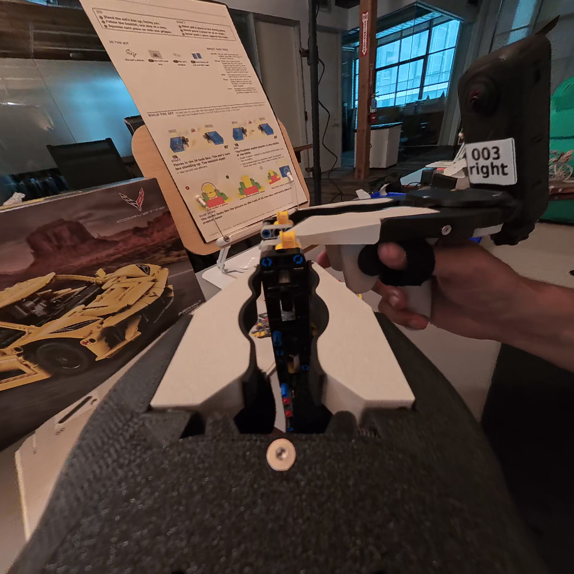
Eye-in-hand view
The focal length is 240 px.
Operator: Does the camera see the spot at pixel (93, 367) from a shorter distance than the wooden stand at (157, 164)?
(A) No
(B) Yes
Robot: B
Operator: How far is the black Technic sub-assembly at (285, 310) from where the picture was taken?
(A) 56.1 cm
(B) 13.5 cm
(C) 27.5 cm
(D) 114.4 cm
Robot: B
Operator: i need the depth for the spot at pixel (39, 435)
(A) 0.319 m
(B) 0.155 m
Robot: A
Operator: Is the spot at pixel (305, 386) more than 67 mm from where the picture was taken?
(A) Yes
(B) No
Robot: A
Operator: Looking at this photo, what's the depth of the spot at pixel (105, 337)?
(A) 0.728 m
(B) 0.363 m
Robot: B
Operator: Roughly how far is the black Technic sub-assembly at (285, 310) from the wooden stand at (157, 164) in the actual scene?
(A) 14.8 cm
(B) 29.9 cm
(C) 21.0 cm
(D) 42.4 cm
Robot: D
